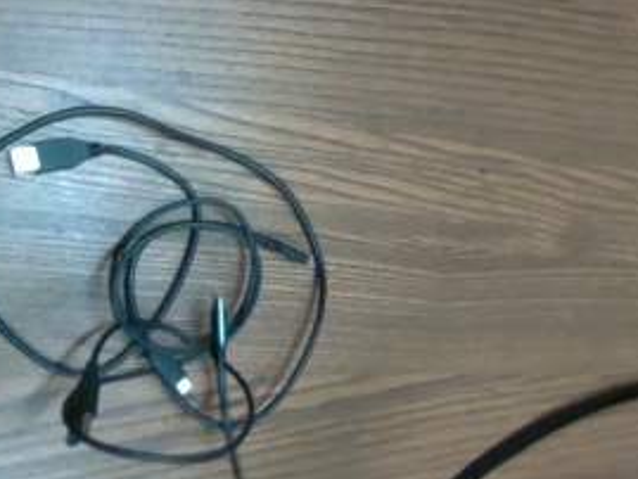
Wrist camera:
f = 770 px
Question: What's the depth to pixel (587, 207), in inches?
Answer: ~24 inches

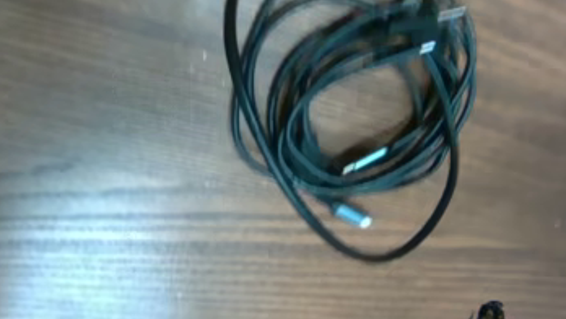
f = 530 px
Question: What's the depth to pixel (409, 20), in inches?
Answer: ~12 inches

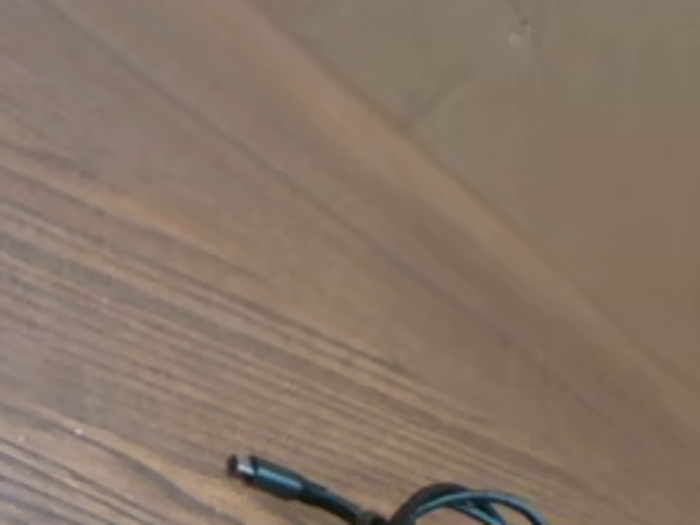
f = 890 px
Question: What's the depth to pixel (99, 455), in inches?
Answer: ~12 inches

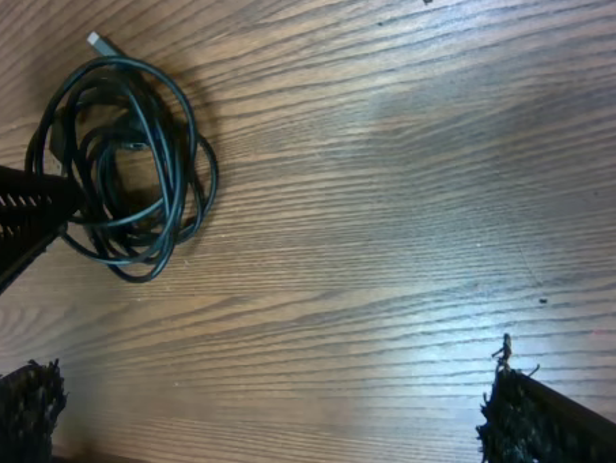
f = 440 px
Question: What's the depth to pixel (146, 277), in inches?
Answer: ~12 inches

